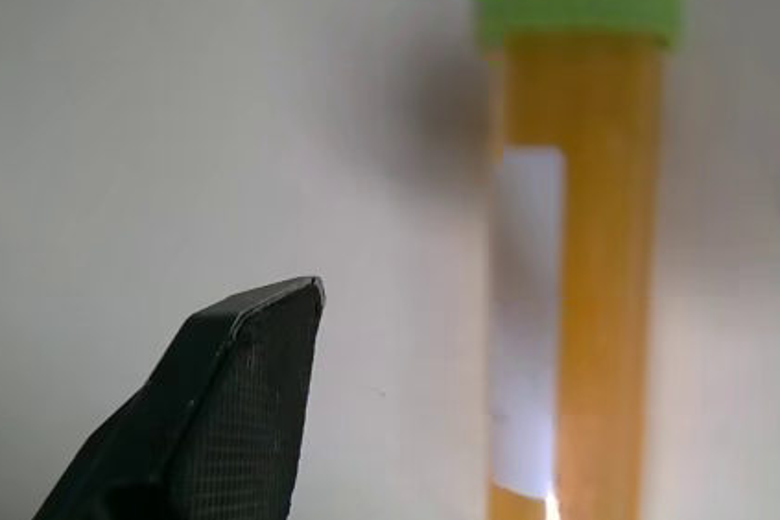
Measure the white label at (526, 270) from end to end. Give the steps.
Physical size ≈ 6.0 cm
Edge pixels: (521, 492), (529, 148)
Size in the image = √((529 - 521)² + (492 - 148)²) = 344 px
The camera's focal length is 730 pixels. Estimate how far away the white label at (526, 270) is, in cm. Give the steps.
Distance from the camera = focal length · physical size / size in the image = 730 · 6.0 / 344 = 12.7 cm
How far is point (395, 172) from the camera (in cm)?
14.6
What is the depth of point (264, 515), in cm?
7.9
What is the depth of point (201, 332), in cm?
7.6
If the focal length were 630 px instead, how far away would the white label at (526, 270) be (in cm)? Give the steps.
Distance from the camera = focal length · physical size / size in the image = 630 · 6.0 / 344 = 11.0 cm
